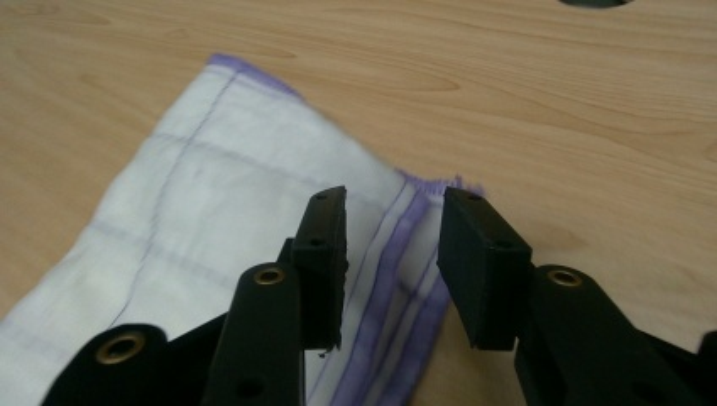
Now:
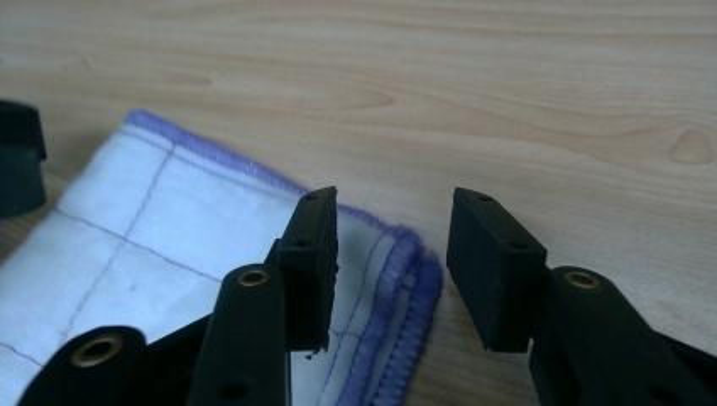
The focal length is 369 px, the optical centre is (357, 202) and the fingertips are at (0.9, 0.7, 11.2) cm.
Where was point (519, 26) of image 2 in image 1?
[578, 36]
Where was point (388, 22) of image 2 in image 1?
[458, 22]
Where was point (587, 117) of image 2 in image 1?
[633, 117]
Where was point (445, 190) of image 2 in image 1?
[502, 163]
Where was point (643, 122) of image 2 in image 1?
[684, 126]
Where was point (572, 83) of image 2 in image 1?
[622, 88]
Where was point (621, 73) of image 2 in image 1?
[668, 84]
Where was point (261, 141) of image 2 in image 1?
[338, 108]
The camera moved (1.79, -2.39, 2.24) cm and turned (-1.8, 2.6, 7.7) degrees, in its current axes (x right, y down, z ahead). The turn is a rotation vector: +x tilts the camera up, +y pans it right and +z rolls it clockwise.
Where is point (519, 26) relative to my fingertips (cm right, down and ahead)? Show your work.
In image 1: (578, 36)
Lens distortion: small
With the camera's turn undone = (578, 36) rotated by (1.8, -2.6, -7.7) degrees = (535, -1)
Disparity in y = -1 − 26 = -27 px
Pixels from centre = -1 − 202 = -203 px
Depth = (focal length × move down − pixels from centre × move ahead) ÷ disparity = (369 × (-2.39) − (-203) × 2.24) ÷ (-27) = (-881.91 − (-454.72)) ÷ (-27) = -427.19 ÷ (-27) = 15.8 cm
Right of the camera = (x − centre x) × depth ÷ focal length = (519 − 357) × 15.8 ÷ 369 = 6.9 cm
Down from the camera = (y − centre y) × depth ÷ focal length = (26 − 202) × 15.8 ÷ 369 = -7.5 cm
From the fingertips = (right, down, depth) − fingertips = (6.9, -7.5, 15.8) − (0.9, 0.7, 11.2) = (6.0, -8.2, 4.6) cm
Between the fingers? no
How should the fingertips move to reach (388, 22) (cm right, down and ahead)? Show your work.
In image 1: (458, 22)
Lens distortion: small
With the camera's turn undone = (458, 22) rotated by (1.8, -2.6, -7.7) degrees = (416, -2)
Disparity in x = 416 − 388 = 28 px
Pixels from centre = 416 − 357 = 59 px
Depth = (focal length × move right − pixels from centre × move ahead) ÷ disparity = (369 × 1.79 − 59 × 2.24) ÷ 28 = (660.51 − 132.16) ÷ 28 = 528.35 ÷ 28 = 18.9 cm
Right of the camera = (x − centre x) × depth ÷ focal length = (388 − 357) × 18.9 ÷ 369 = 1.6 cm
Down from the camera = (y − centre y) × depth ÷ focal length = (22 − 202) × 18.9 ÷ 369 = -9.2 cm
From the fingertips = (right, down, depth) − fingertips = (1.6, -9.2, 18.9) − (0.9, 0.7, 11.2) = (0.7, -9.9, 7.7) cm
Between the fingers? no
